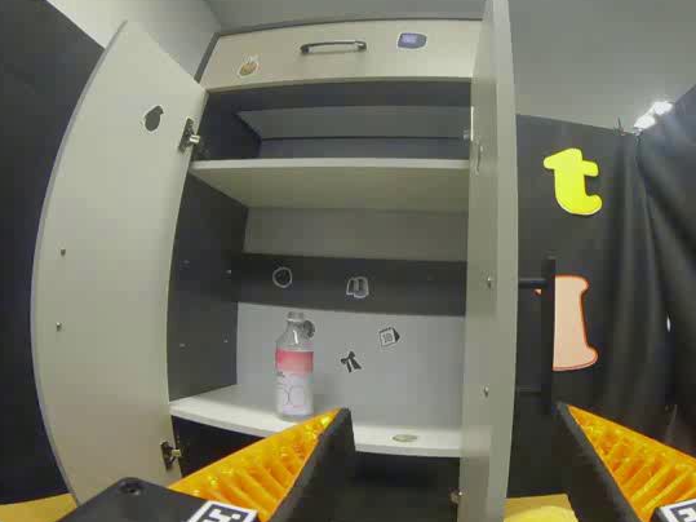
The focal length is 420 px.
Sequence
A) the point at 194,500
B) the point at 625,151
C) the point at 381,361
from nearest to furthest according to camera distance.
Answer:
the point at 194,500, the point at 381,361, the point at 625,151

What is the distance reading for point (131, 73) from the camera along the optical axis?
464 mm

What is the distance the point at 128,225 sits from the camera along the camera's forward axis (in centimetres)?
54.1

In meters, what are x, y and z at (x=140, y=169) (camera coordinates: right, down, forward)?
(-0.315, -0.141, 0.544)

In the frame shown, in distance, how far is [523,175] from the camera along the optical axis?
45.44 inches

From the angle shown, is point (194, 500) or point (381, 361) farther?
point (381, 361)

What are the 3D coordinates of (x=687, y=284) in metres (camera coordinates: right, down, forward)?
(0.909, 0.092, 0.844)

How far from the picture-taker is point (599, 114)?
132.7 centimetres

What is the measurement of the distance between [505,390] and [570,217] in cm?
102.9

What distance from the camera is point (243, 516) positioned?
7.5 cm

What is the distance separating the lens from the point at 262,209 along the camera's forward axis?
923 mm

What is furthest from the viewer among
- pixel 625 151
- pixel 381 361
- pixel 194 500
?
pixel 625 151

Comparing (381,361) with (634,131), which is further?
(634,131)

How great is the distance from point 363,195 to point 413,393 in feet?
1.483

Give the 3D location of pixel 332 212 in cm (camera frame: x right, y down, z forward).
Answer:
(-3.5, -11.8, 89.3)

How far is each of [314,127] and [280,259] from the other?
32.4 cm

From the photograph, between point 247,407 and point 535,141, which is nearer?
point 247,407

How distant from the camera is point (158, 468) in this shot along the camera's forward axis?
588 millimetres

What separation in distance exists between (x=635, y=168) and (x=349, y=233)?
1.021 metres

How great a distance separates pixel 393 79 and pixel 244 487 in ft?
2.126

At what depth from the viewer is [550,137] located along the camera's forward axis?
46.88 inches

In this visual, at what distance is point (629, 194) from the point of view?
42.53 inches

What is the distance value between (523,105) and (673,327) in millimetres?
1157
